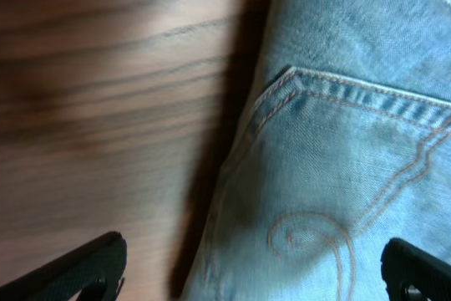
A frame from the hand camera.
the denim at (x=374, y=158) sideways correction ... Right: 7.4 centimeters
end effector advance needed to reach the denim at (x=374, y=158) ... 7.7 centimeters
